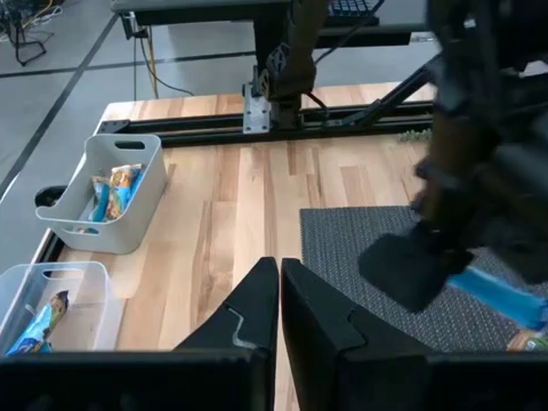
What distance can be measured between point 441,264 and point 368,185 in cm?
33.1

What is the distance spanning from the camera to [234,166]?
663 mm

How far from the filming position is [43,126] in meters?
2.283

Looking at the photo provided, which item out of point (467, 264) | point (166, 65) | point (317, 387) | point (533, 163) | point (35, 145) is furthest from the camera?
point (166, 65)

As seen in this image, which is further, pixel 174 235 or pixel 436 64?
pixel 174 235

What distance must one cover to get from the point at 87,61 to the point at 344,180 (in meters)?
3.007

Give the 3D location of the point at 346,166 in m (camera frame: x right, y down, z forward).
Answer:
(0.123, -0.067, 0.648)

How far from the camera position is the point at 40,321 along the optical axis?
1.394 feet

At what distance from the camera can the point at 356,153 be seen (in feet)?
2.191

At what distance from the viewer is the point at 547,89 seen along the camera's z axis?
0.642 ft

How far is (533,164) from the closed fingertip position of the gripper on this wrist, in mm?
159

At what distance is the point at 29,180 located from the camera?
1.932 m

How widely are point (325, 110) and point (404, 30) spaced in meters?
0.352

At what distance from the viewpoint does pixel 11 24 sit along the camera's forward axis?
3.189 metres

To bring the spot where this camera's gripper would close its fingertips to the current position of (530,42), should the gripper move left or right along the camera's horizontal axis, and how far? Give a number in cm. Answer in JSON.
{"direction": "right", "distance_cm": 12.7}

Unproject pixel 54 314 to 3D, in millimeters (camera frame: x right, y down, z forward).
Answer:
(-279, 139, 444)

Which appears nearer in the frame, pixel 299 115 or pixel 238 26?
pixel 299 115

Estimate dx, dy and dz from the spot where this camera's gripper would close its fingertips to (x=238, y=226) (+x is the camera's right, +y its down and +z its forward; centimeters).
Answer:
(-5.7, 1.2, 45.7)

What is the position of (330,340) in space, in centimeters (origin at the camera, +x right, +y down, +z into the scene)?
(0.9, 2.2, 6.2)

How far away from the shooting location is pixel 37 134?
7.307 feet

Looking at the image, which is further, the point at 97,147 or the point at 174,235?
the point at 97,147

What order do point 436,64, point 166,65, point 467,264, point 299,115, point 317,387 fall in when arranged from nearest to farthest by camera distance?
point 317,387
point 436,64
point 467,264
point 299,115
point 166,65

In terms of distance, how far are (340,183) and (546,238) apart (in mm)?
430

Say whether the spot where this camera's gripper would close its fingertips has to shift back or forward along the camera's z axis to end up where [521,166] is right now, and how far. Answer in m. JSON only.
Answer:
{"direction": "forward", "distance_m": 0.088}

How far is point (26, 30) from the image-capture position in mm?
3364

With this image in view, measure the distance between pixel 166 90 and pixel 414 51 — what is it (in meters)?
1.659

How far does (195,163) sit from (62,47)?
3231 mm
